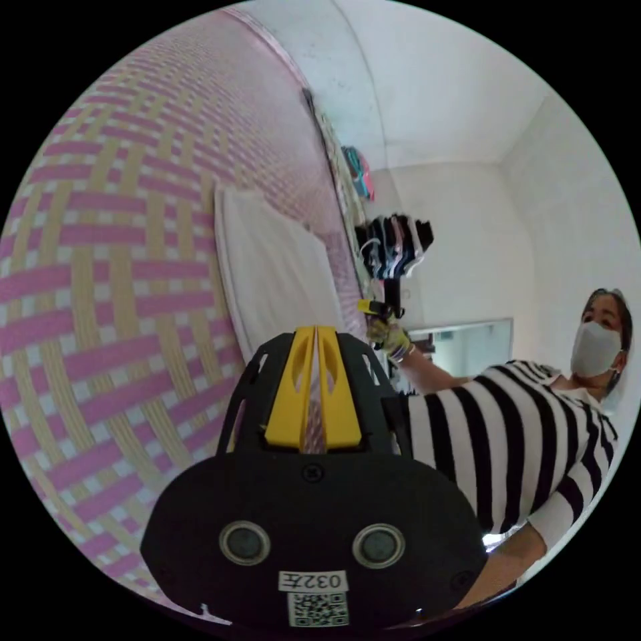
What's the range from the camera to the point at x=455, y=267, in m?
About 2.31 m
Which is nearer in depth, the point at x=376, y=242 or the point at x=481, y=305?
The point at x=376, y=242
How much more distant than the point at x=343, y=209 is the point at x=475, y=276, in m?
About 1.18 m
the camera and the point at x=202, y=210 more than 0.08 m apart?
Yes
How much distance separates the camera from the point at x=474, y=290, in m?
About 2.27 m
